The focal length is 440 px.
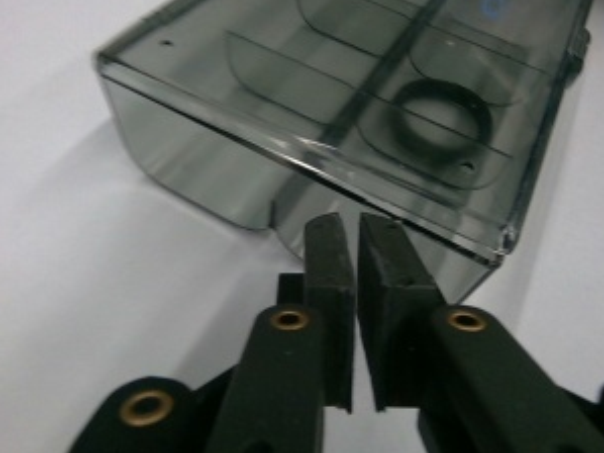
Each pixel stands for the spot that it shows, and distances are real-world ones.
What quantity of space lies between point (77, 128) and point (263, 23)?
9.1 centimetres

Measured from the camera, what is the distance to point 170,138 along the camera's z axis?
133mm

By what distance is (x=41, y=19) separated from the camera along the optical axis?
0.210 meters

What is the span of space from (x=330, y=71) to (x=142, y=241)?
118mm

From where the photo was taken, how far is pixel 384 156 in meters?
0.177

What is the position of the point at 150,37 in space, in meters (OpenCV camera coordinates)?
(-0.048, -0.060, 0.139)

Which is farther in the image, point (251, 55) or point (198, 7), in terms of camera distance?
point (251, 55)

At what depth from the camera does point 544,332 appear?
5.72 inches

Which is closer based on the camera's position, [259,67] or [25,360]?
[25,360]

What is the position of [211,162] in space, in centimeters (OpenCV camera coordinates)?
(-2.7, -1.9, 13.2)

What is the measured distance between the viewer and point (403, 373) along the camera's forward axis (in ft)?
0.252

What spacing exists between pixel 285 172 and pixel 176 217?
0.187ft

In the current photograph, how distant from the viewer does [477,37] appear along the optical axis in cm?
23.0

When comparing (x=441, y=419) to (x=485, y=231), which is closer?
(x=441, y=419)

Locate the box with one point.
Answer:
(338, 102)

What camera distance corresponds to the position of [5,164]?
16.2 centimetres

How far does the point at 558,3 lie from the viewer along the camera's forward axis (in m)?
0.205

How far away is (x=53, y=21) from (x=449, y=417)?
0.239 m
